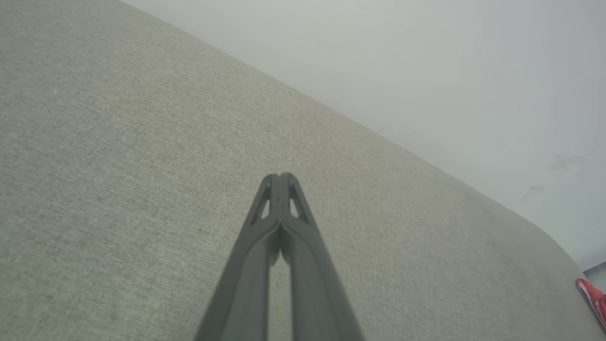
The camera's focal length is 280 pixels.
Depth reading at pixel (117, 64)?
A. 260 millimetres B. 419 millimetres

A. 260 millimetres

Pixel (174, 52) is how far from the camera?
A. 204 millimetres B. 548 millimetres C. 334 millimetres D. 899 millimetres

C. 334 millimetres

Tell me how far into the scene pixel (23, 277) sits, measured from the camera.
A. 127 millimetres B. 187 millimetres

A. 127 millimetres

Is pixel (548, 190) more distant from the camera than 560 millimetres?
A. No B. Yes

B. Yes

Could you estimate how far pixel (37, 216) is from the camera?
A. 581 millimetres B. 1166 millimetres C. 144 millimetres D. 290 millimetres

C. 144 millimetres

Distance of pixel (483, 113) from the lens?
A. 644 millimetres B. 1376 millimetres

A. 644 millimetres

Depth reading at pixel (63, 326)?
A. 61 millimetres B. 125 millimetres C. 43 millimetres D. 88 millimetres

B. 125 millimetres

